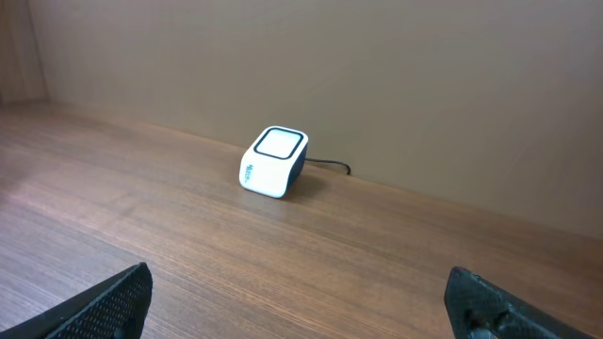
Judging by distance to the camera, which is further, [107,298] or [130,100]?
[130,100]

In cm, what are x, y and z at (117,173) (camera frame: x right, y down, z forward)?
(-31.8, 0.9, 53.2)

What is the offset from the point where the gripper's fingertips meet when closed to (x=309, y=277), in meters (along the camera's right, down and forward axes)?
(0.013, 0.094, 0.266)

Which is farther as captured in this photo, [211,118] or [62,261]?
[211,118]

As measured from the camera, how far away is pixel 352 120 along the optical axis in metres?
0.602

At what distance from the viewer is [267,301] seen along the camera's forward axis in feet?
1.053

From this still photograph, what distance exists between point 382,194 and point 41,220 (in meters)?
0.527

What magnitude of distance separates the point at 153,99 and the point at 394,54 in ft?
1.895

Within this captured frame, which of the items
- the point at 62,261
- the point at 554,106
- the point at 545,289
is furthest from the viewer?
the point at 554,106

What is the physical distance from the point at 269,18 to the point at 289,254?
0.447 metres

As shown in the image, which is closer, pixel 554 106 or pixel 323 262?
pixel 323 262

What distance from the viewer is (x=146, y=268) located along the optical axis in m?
0.091

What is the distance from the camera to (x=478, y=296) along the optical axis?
78 millimetres

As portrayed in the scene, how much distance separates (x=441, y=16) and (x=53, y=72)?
985mm

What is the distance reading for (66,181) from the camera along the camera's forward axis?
48.9 cm

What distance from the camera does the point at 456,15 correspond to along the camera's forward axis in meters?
0.480

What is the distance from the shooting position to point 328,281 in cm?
35.8

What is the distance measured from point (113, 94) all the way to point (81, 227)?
53.3 centimetres

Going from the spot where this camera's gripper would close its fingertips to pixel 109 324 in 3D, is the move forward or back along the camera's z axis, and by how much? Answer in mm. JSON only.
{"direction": "back", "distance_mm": 19}

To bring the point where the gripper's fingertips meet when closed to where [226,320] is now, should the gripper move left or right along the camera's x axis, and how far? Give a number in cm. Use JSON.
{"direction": "left", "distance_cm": 7.0}

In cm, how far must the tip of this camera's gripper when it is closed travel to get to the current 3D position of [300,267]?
29.1

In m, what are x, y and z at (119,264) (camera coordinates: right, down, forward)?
(-0.203, 0.109, 0.343)

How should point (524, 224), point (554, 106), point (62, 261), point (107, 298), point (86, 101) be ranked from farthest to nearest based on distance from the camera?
point (86, 101) → point (524, 224) → point (554, 106) → point (62, 261) → point (107, 298)

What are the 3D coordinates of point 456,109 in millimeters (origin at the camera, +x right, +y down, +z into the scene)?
(275, -102, 529)

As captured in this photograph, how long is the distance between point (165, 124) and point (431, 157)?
2.064 feet

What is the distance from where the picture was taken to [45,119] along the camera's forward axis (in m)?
0.729

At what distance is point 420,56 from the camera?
0.519 metres
